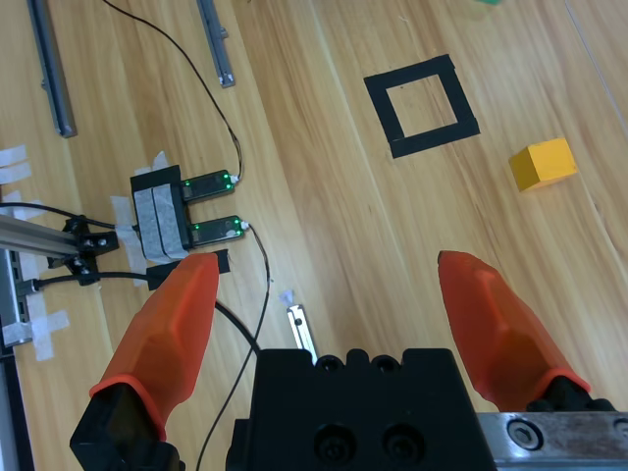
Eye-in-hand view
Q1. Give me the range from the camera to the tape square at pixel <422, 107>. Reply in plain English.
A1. The tape square at pixel <422, 107> lies at roughly 43.1 cm from the camera.

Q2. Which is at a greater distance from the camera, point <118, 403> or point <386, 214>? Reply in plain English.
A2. Of point <118, 403> and point <386, 214>, the more distant from the viewpoint is point <386, 214>.

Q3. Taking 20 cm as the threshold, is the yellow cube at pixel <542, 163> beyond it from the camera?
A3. Yep

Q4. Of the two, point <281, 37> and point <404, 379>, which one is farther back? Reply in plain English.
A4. Of the two, point <281, 37> and point <404, 379>, the farther is point <281, 37>.

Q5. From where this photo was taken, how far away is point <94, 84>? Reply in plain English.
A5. In this image, the depth of point <94, 84> is roughly 44.3 cm.

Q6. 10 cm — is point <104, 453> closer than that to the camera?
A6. Yep

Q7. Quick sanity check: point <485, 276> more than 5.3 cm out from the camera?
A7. Yep

